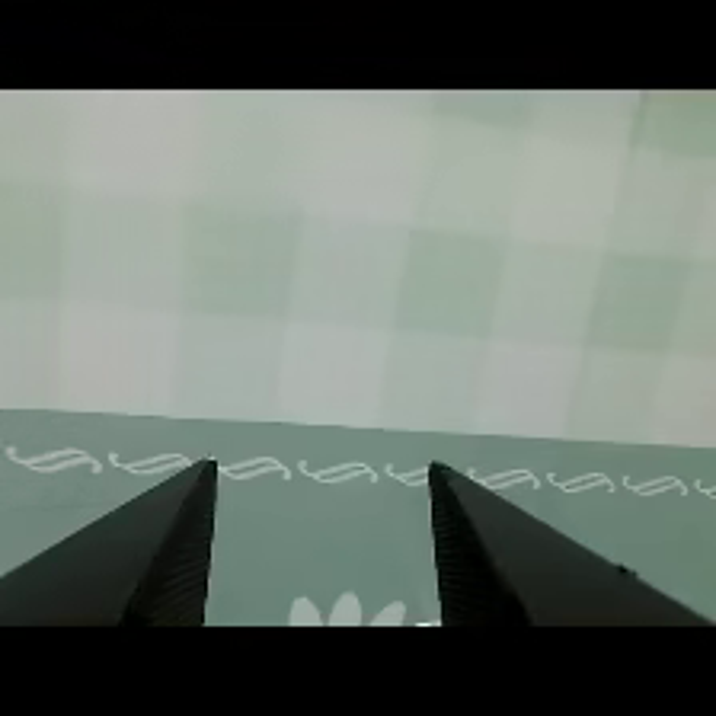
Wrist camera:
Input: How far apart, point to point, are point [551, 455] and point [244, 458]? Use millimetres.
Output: 126 millimetres
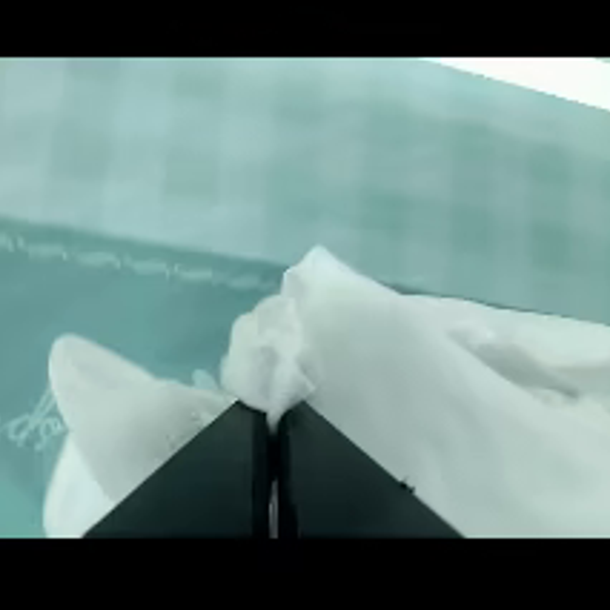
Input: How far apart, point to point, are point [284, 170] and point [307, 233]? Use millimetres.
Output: 52 millimetres
